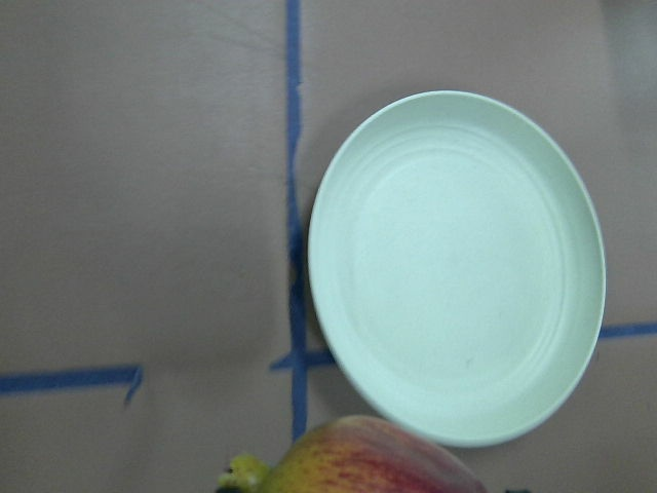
How far is the mint green plate near column 456, row 267 from me, looking through this camera? Don't guess: give "None" if it isn't shown.
13.1 inches.
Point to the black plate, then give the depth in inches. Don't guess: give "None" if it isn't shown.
None
